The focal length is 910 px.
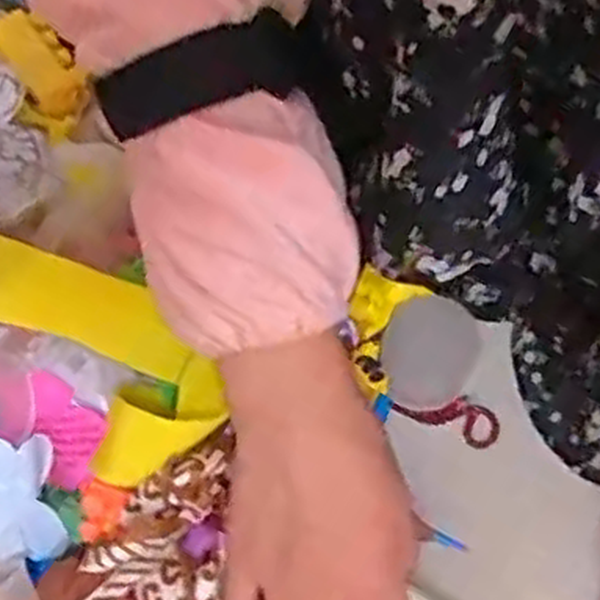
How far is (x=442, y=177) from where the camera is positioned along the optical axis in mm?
335

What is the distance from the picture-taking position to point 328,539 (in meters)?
0.356

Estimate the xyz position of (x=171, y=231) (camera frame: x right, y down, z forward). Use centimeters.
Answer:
(-4.5, -2.3, 32.8)

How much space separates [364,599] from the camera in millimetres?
364

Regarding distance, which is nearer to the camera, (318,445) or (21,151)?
(318,445)

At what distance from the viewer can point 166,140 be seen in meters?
0.325

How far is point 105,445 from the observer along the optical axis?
39.3 cm

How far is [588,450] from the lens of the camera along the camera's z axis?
464 millimetres

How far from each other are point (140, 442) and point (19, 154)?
0.617 feet

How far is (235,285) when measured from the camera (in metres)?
0.332

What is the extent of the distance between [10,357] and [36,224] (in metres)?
0.065

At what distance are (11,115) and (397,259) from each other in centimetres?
24.7

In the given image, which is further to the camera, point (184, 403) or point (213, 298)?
point (184, 403)

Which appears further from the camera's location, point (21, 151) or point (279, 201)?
point (21, 151)

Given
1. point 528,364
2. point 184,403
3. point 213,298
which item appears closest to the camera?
point 213,298

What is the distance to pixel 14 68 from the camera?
52.4 centimetres

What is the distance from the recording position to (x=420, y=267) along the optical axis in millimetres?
364

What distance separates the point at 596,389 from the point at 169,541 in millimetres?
226

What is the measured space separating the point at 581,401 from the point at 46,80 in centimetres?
33.6

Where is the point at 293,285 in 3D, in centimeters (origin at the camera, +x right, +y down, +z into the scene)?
(-0.2, -0.4, 33.6)

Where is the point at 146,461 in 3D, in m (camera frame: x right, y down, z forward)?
(-0.066, 0.069, 0.384)

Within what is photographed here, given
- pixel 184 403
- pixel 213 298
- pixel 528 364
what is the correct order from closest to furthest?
pixel 213 298 < pixel 184 403 < pixel 528 364

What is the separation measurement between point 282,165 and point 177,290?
2.28 inches
